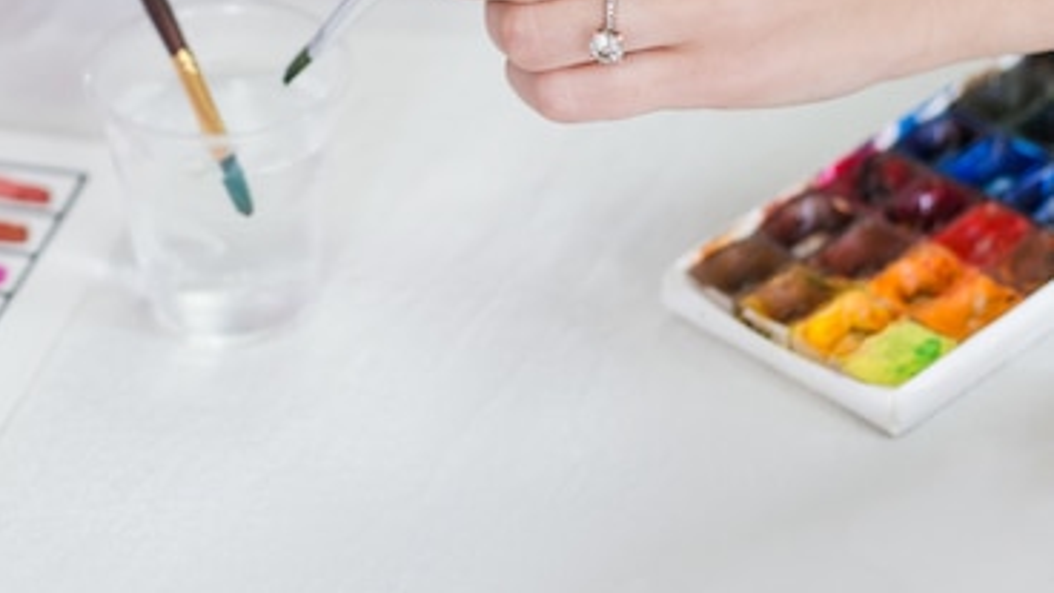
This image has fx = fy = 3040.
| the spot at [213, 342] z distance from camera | 79.6cm |
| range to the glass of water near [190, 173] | 78.1cm |
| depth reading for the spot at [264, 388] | 77.9cm |
